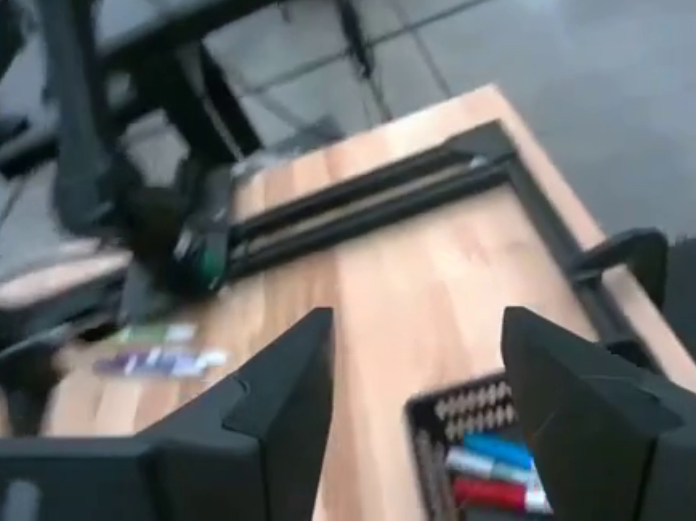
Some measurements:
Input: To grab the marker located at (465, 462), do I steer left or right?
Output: right
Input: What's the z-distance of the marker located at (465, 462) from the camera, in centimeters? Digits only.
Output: 34.0
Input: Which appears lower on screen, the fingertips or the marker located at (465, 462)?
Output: the marker located at (465, 462)
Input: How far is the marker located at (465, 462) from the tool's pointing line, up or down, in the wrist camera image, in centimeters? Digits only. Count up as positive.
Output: -20.4
